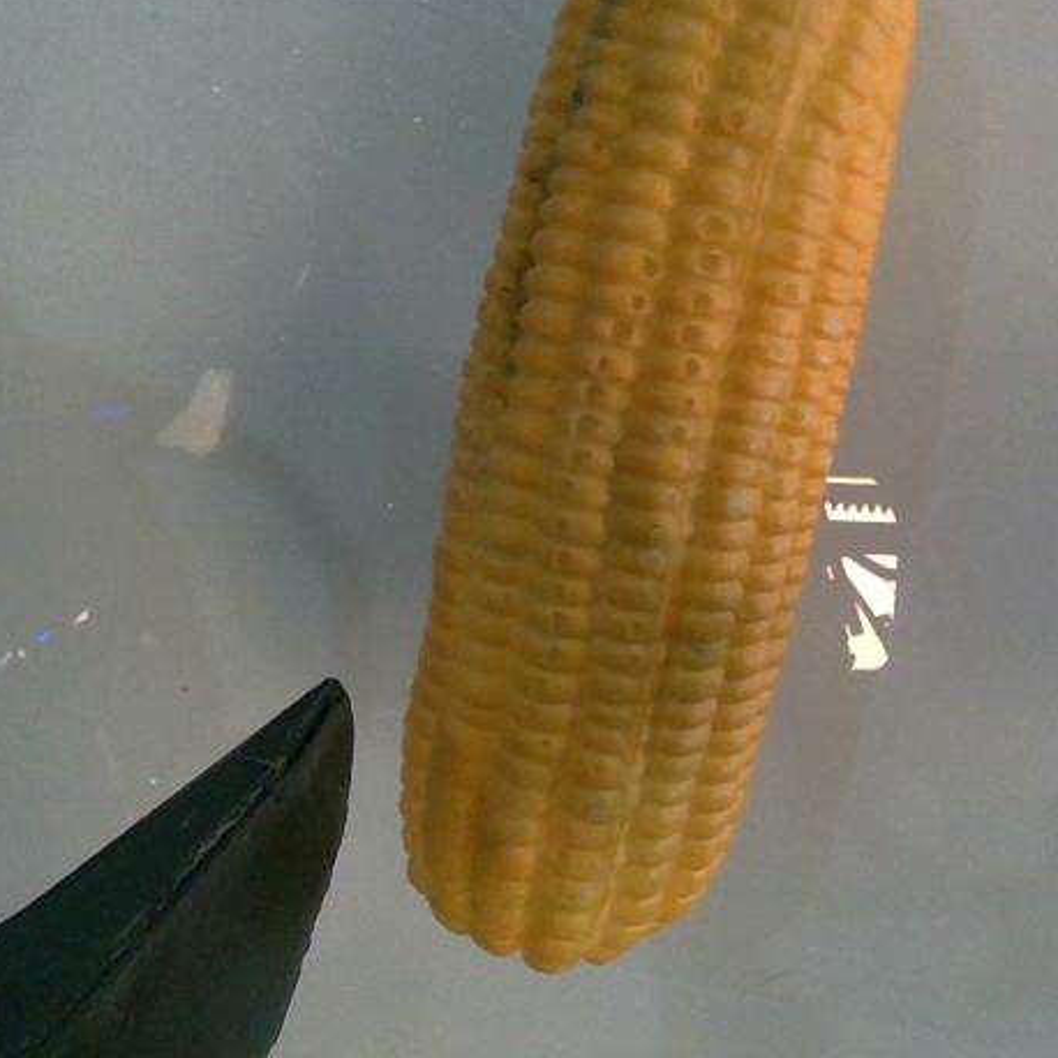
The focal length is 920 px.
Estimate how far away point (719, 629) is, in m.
0.108
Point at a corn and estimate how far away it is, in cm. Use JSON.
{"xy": [671, 308], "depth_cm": 9.7}
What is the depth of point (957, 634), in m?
0.156
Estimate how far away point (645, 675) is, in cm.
10.7
